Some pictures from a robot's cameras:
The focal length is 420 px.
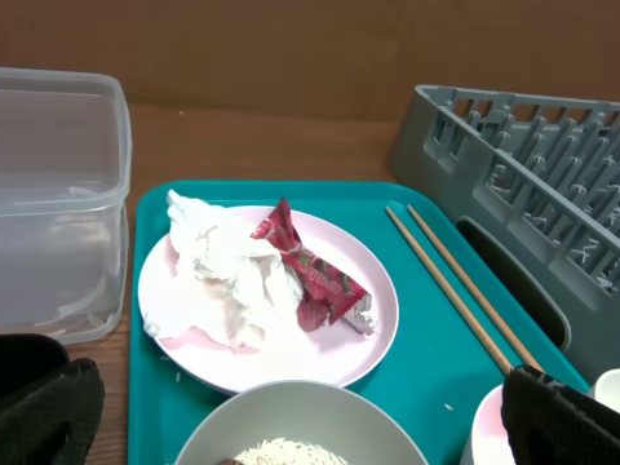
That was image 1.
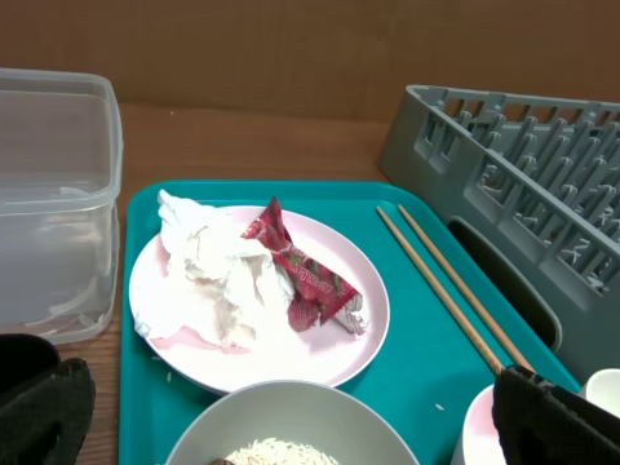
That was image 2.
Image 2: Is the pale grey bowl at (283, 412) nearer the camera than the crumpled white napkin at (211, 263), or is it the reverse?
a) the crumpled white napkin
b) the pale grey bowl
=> b
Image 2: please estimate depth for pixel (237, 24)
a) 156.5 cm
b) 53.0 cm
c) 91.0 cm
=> b
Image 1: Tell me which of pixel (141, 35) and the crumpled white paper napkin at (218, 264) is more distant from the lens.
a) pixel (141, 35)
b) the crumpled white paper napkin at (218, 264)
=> a
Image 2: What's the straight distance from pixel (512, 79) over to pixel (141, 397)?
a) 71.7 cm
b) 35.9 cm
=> a
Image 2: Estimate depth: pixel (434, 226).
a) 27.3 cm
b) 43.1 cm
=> b
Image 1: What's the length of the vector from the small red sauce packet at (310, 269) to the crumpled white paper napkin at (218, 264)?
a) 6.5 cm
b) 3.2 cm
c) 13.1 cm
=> a
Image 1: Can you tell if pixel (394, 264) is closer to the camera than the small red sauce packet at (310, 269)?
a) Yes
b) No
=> b
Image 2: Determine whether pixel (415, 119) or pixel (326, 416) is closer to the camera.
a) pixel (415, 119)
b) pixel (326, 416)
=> b
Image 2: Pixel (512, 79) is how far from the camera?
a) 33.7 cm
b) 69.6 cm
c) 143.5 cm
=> b
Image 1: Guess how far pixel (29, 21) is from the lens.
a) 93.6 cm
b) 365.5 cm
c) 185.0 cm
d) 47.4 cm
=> d
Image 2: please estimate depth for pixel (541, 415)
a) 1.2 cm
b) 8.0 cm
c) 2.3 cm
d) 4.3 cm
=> b
